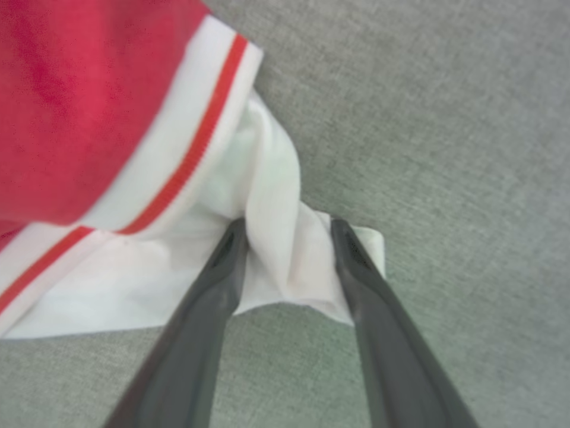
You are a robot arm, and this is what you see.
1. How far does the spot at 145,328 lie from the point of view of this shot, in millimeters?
About 99 millimeters.
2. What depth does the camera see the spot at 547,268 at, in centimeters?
About 9.8 centimeters.
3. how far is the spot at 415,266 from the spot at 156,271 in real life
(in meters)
About 0.085 meters.
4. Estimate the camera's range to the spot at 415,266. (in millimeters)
About 95 millimeters.
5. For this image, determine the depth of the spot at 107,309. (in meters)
About 0.097 meters.
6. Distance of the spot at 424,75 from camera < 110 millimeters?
Yes.
